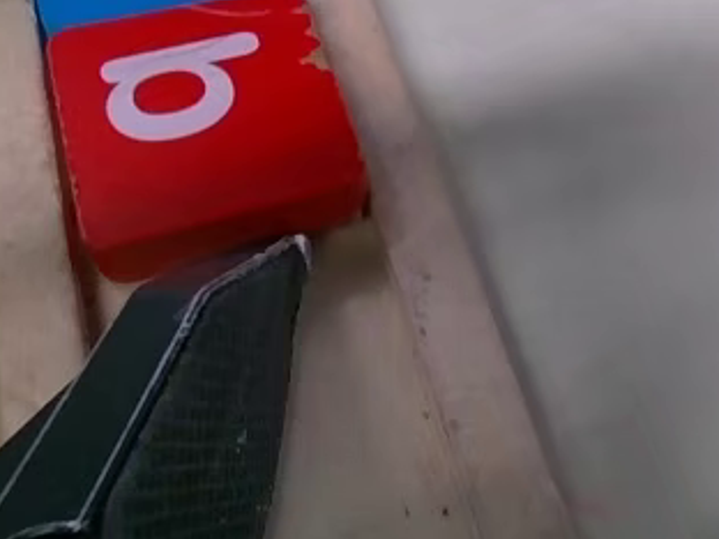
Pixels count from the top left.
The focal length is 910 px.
Looking at this photo, what's the depth of pixel 386,411?
1) 8.5 in
2) 5.9 in
3) 4.0 in
3
How far is pixel 44,390 from pixel 215,484?
1) 1.8 in
2) 1.2 in
2
Using depth, how far is pixel 386,411 from pixel 646,316?
1) 1.3 in
2) 3.0 in
3) 0.9 in
4) 2.0 in
1
Checking: how far is pixel 116,185 from my camera right now?
1) 0.4 in
2) 0.9 in
3) 1.9 in
4) 4.0 in
4
Where along the depth axis is pixel 644,429, counting from the camera?
1) 1.6 in
2) 4.0 in
3) 2.5 in
2
So how far away from us is pixel 337,157 in this picture?
1) 4.1 in
2) 2.5 in
3) 1.6 in
4) 1.0 in
1
From the camera, how far is pixel 646,316?
1) 4.3 in
2) 6.3 in
1
